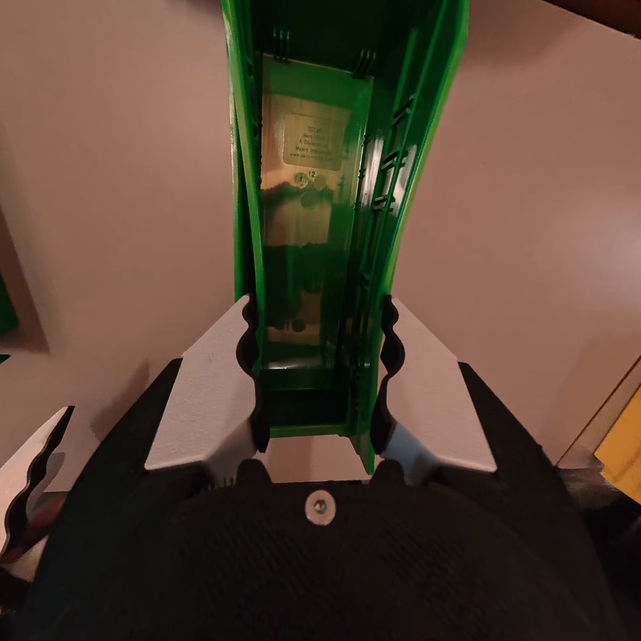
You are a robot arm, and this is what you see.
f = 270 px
<question>Can you tell how far point (438, 109) is from the camera?</question>
<answer>115 millimeters.</answer>
<question>Give me the range from the camera to point (385, 389).</question>
<answer>79 millimeters.</answer>
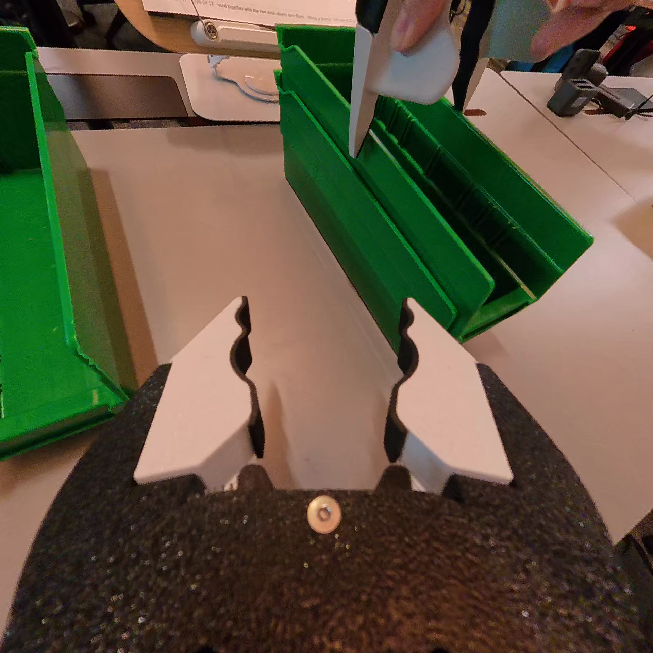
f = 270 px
<question>Can you tell how far point (87, 204) is from the camera?</question>
<answer>234 millimeters.</answer>
<question>Give me the range from the camera to point (484, 441).</question>
<answer>67 millimeters.</answer>
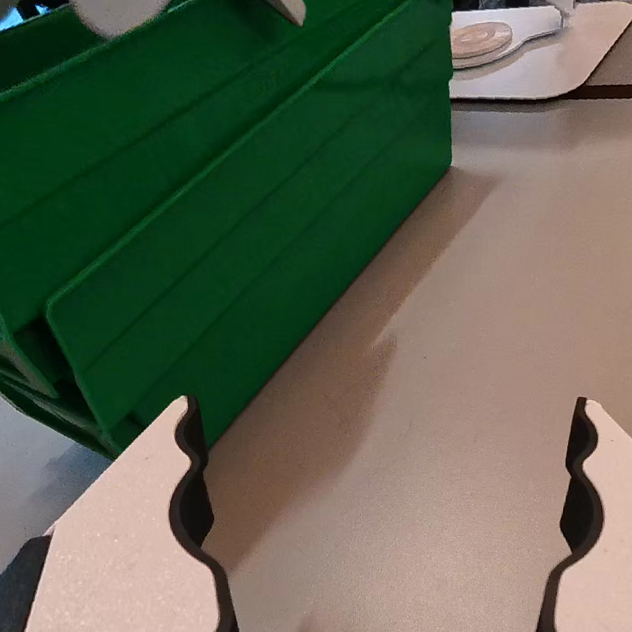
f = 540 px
<question>Can you tell how far point (267, 361) is from the camera?</question>
<answer>273 millimeters.</answer>
<question>Give me the range from the camera to point (87, 260).</question>
<answer>193 millimeters.</answer>
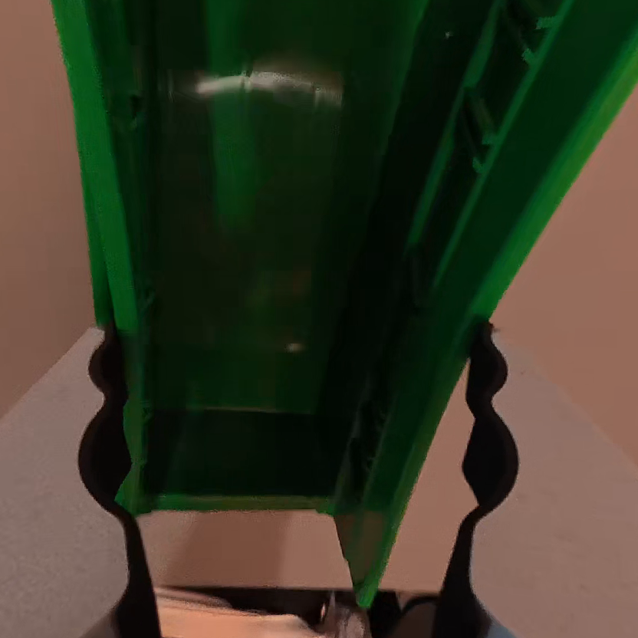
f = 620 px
<question>Can you tell how far point (257, 561) is from the camera?</question>
<answer>440 millimeters.</answer>
<question>Give me the range from the camera to point (326, 377).</question>
<answer>242 millimeters.</answer>
